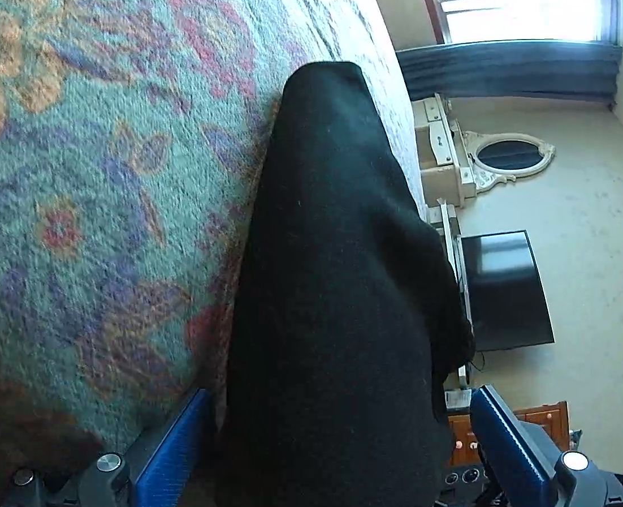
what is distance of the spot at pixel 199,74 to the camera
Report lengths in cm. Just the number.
12.4
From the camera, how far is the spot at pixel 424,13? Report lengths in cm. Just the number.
256.9
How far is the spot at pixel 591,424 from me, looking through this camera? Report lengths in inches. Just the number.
54.3
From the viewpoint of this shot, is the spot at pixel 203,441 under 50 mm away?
no
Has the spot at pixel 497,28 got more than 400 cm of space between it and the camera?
no
